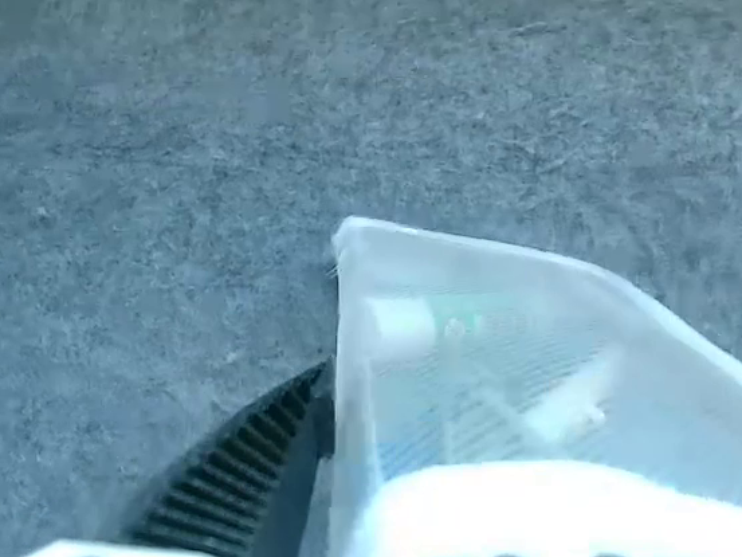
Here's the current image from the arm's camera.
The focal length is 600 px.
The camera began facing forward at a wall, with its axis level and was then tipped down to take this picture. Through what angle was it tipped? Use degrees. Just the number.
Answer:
81
